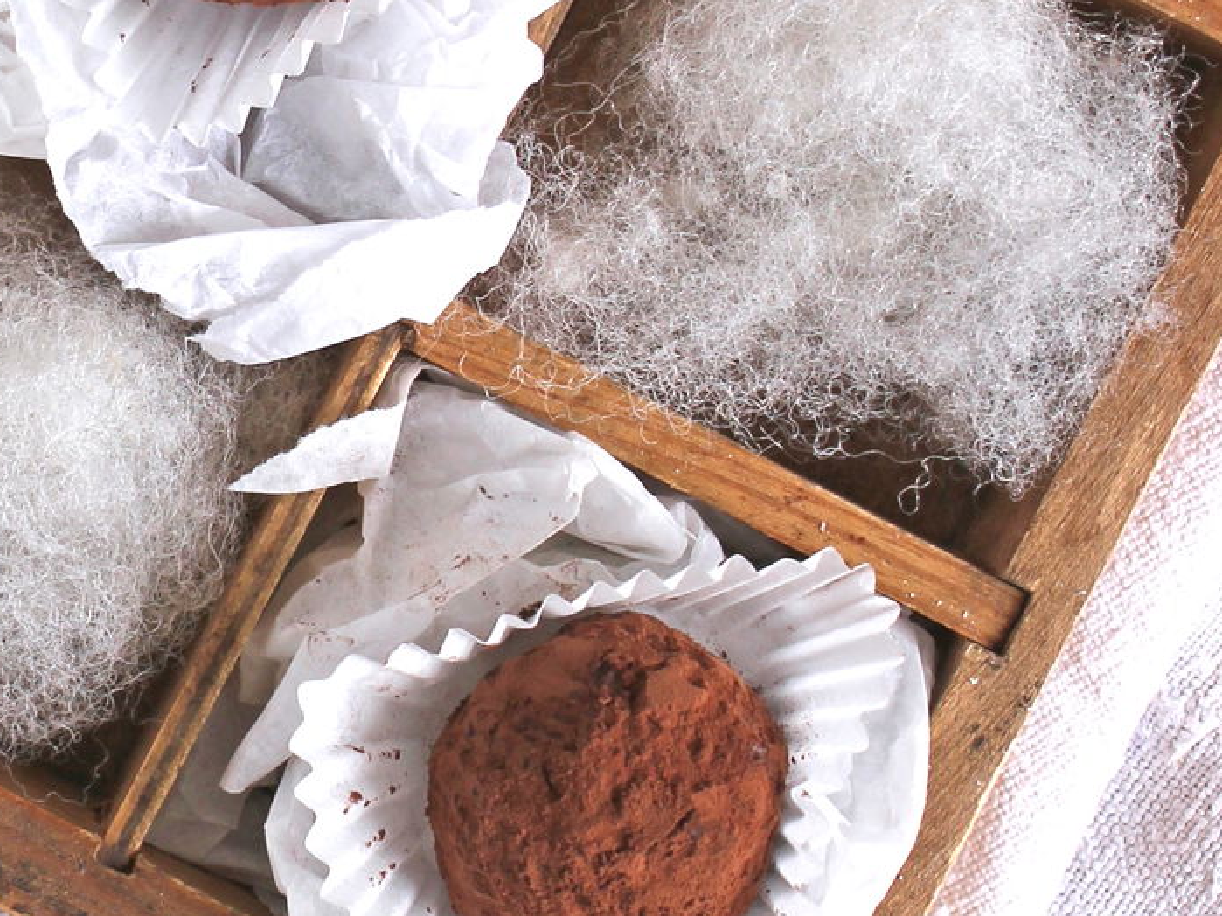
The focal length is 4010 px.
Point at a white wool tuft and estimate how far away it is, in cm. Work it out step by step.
Pixel: (854, 184)
Opposite edges: (534, 142), (1172, 226)
Size in the image = √((1172 - 534)² + (226 - 142)²) = 644 px
Real size ≈ 5.2 cm
Distance = focal length × real size / size in the image = 4010 × 5.2 / 644 = 32.4 cm
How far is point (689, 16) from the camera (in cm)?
32.7
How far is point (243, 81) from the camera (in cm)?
31.6
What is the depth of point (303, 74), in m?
0.318
